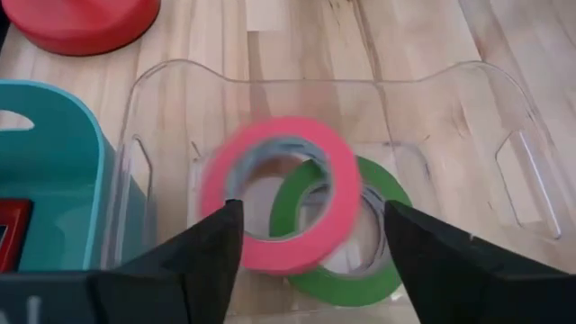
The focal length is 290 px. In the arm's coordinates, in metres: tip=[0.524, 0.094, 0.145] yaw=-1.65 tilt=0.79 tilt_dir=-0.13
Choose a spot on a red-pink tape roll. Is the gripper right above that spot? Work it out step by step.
Red-pink tape roll: at (286, 256)
Where the gripper would land: (300, 251)
Error right in the picture ~ -0.009 m
Error up in the picture ~ -0.003 m
Picture right, in the arm's axes = (cos(yaw), sin(yaw)) = (cos(-1.65), sin(-1.65)) = (-0.079, -0.997)
Picture up, in the arm's axes = (-sin(yaw), cos(yaw)) = (0.997, -0.079)
Move = error right * picture right + error up * picture up = -0.009 * (-0.079, -0.997) + (-0.003) * (0.997, -0.079) = (-0.002, 0.009) m
Target = tip + move = (0.524, 0.094) + (-0.002, 0.009) = (0.522, 0.103) m
Distance to move = sqrt((-0.002)**2 + 0.009**2) = 0.009 m
Lined up (within 0.02 m)? 0.009 < 0.02, so yes
